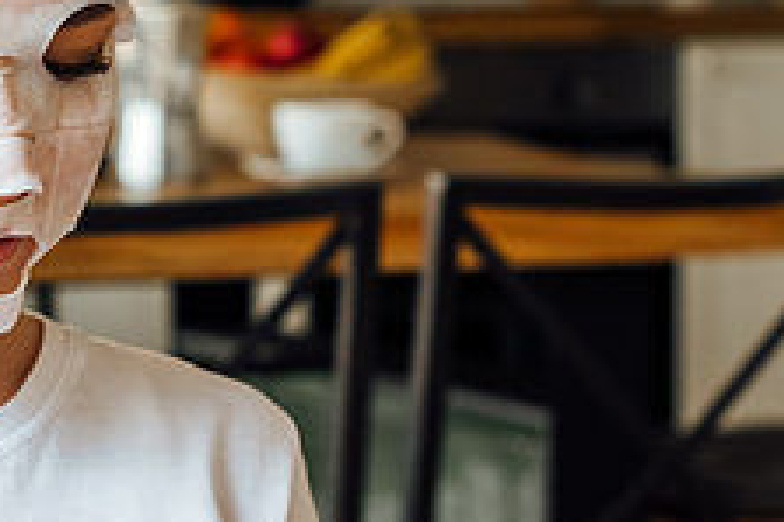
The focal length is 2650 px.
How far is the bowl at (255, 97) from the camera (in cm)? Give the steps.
Opposite edges: (199, 91), (436, 92)
Physical size ≈ 24.0 cm
Size in the image = sqrt((436 - 199)^2 + (92 - 91)^2) = 237 px
Depth = focal length * physical size / size in the image = 2650 * 24.0 / 237 = 268.4 cm
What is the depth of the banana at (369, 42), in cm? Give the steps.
Opposite edges: (310, 64), (431, 63)
Physical size ≈ 12.5 cm
Size in the image = sqrt((431 - 310)^2 + (64 - 63)^2) = 121 px
Depth = focal length * physical size / size in the image = 2650 * 12.5 / 121 = 273.8 cm
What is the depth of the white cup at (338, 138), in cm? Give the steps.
Opposite edges: (273, 139), (405, 135)
Physical size ≈ 12.7 cm
Size in the image = sqrt((405 - 273)^2 + (139 - 135)^2) = 132 px
Depth = focal length * physical size / size in the image = 2650 * 12.7 / 132 = 255.0 cm
